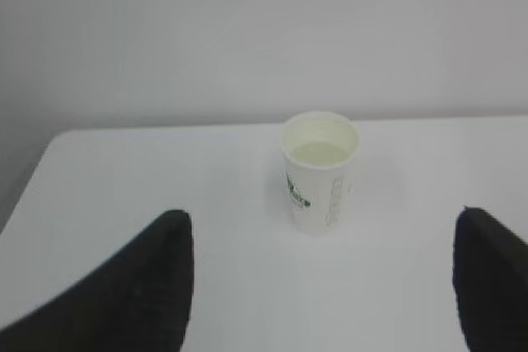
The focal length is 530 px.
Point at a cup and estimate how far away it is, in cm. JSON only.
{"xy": [319, 173], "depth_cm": 50.5}
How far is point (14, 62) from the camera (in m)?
0.675
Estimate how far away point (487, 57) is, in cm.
71.1
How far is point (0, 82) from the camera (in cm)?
69.4
